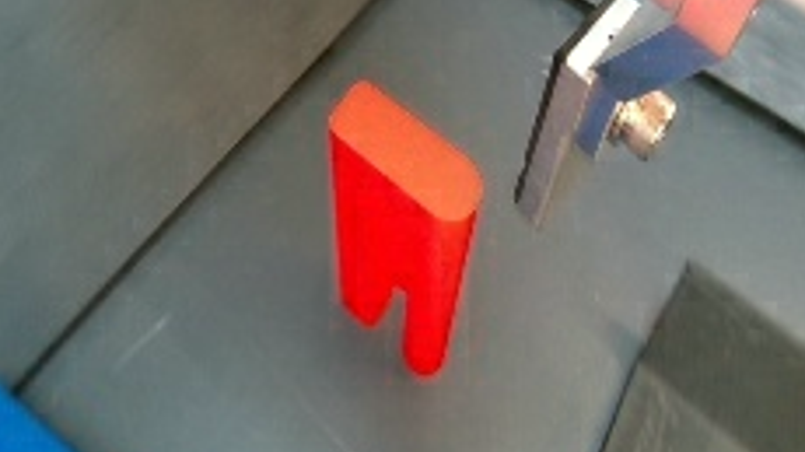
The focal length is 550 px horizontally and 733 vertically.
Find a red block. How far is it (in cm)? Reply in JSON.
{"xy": [407, 201], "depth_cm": 17.1}
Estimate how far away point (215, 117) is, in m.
0.287
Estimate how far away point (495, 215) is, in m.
0.284
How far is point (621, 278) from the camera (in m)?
0.269
